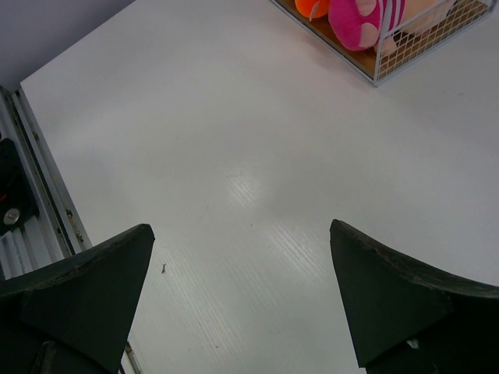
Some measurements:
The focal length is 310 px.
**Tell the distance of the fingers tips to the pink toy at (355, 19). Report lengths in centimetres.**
About 34.0 cm.

